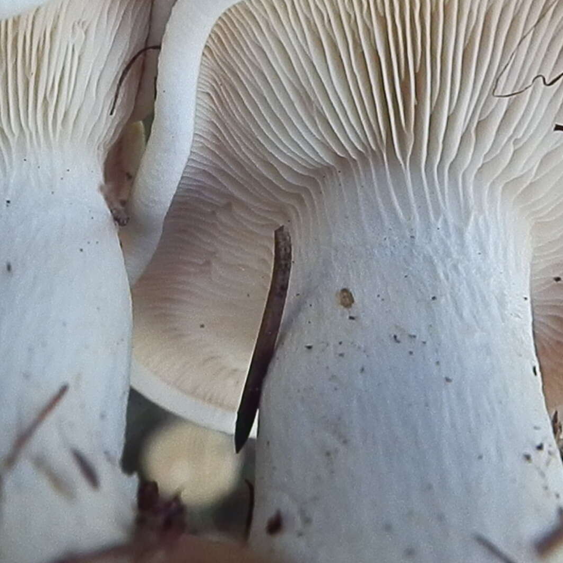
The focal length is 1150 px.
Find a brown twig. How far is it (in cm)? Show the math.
Position in the image: (264, 339)
Edge pixels: (238, 450), (288, 233)
Apparent size = sqrt((288 - 238)^2 + (450 - 233)^2) = 223 px
Actual size ≈ 2.2 cm
Depth = focal length * actual size / apparent size = 1150 * 2.2 / 223 = 11.3 cm
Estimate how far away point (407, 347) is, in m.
0.105
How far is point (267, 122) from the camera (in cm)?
11.1
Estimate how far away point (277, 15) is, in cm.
10.3
